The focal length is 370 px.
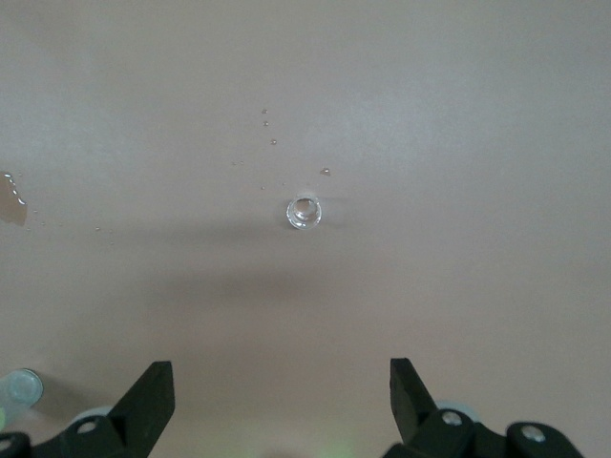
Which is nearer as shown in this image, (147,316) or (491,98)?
(491,98)

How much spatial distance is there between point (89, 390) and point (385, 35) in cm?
80.1

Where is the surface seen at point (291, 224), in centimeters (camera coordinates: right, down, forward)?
(-2.7, -0.9, 61.0)

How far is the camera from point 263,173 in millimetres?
598

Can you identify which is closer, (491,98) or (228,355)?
(491,98)

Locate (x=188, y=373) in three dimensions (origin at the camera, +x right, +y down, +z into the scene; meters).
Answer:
(-0.216, 0.260, 0.666)

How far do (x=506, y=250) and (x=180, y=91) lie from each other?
583mm

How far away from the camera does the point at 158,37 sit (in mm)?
568

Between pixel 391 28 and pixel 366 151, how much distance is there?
0.185 metres

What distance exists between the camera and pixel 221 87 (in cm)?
57.7

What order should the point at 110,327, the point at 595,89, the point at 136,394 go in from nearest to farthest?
the point at 136,394 → the point at 595,89 → the point at 110,327

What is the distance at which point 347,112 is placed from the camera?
57.5cm

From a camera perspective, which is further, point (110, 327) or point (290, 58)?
point (110, 327)

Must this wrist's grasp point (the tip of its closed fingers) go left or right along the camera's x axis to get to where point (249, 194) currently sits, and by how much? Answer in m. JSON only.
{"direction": "left", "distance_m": 0.084}

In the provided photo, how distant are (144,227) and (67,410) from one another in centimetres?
39.5

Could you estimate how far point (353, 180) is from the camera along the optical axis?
593 millimetres

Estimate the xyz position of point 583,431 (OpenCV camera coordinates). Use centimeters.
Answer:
(48.6, 35.5, 64.6)

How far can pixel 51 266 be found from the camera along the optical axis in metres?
0.643

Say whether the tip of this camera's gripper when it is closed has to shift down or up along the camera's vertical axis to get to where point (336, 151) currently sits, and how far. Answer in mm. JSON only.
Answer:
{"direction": "up", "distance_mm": 185}

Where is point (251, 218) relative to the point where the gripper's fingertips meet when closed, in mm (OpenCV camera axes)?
(-82, -80, 447)

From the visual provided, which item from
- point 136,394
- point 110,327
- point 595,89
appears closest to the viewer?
point 136,394

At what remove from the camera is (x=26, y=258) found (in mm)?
643

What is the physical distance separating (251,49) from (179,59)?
0.114 meters

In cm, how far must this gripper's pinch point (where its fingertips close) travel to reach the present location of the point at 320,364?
51.9

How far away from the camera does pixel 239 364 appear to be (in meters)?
0.658

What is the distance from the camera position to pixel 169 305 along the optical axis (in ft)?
2.116

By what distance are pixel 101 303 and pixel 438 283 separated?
58.6 centimetres
